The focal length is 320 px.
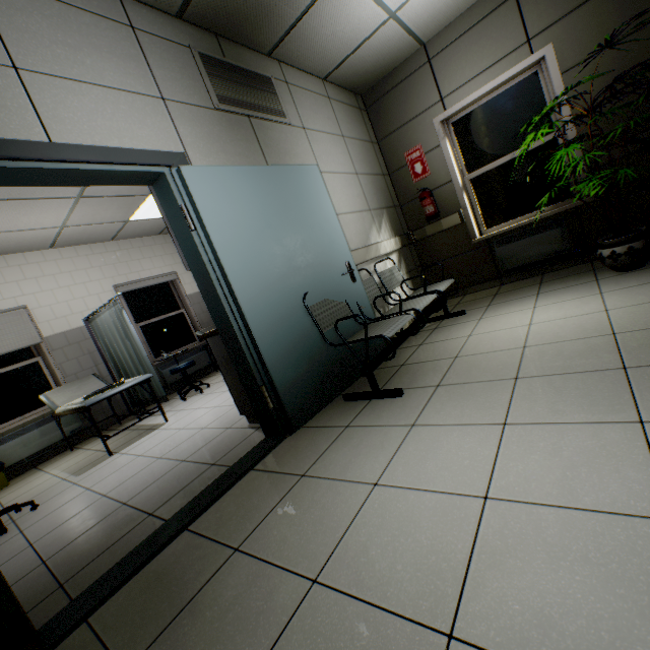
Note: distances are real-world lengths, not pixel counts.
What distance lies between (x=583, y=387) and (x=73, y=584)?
113 inches

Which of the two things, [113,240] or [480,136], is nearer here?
[480,136]

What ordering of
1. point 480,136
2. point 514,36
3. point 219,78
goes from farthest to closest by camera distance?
1. point 480,136
2. point 514,36
3. point 219,78

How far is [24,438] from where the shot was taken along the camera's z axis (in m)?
4.91

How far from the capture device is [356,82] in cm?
440

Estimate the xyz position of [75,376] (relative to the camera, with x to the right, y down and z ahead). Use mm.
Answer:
(-4321, 889, 5633)

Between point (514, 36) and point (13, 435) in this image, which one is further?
point (13, 435)

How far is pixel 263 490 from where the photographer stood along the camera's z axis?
1.89m

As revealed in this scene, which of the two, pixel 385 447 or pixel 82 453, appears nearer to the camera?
pixel 385 447

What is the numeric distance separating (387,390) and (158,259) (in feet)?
21.5

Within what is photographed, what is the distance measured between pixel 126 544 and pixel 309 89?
14.9ft

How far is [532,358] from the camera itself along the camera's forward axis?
217 cm

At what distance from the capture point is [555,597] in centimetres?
85

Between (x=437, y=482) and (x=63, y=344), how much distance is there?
6.52 m

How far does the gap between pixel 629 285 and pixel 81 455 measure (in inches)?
259

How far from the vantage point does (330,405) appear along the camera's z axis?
9.00ft

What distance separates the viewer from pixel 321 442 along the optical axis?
218 centimetres

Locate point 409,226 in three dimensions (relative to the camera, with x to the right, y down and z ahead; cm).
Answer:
(132, -152, 505)

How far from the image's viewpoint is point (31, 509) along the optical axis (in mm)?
3082

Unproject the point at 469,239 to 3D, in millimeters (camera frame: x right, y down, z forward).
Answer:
(2060, -1221, 4625)

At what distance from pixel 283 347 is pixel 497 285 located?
3.55 meters

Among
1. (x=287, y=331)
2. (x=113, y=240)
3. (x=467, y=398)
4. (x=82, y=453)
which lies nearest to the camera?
(x=467, y=398)

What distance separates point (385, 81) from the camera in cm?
456
